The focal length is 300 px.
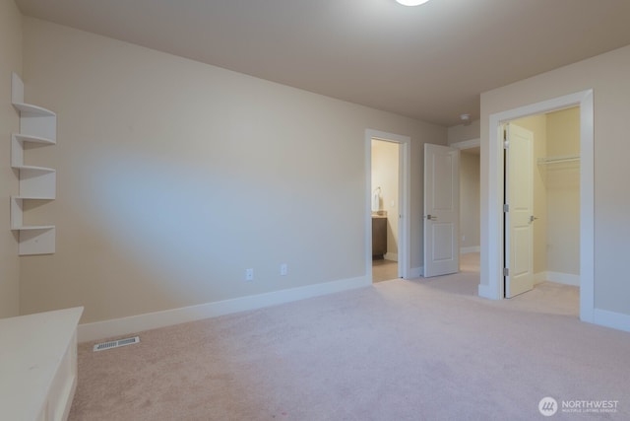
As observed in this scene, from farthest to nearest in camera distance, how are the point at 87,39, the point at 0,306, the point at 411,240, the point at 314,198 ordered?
the point at 411,240
the point at 314,198
the point at 87,39
the point at 0,306

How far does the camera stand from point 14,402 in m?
0.88

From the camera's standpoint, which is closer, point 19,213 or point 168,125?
point 19,213

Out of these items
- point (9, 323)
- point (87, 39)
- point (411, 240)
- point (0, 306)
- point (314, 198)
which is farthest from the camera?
point (411, 240)

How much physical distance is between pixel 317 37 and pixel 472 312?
9.59ft

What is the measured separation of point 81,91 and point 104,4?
690 mm

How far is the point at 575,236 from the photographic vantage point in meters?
4.04

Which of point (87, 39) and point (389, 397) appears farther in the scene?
point (87, 39)

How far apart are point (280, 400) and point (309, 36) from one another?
255 centimetres

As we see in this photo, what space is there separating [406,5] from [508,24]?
851 millimetres

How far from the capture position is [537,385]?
1.73m

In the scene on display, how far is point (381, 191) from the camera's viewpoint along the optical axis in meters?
6.28

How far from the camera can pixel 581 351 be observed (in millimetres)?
2158

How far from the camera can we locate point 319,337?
7.88ft

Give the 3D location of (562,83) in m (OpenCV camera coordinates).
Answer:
(2.41, -1.23, 2.89)

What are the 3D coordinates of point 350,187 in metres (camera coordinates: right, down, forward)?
(0.47, -0.29, 3.87)

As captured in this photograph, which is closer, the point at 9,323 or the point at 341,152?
the point at 9,323

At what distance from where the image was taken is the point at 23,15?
2.13 meters

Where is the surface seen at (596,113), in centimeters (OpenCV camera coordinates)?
(254, -87, 269)

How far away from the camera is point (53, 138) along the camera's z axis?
222cm

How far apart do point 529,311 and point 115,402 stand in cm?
354

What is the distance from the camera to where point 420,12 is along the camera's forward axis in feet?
6.82

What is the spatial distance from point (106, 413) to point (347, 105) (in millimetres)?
3653
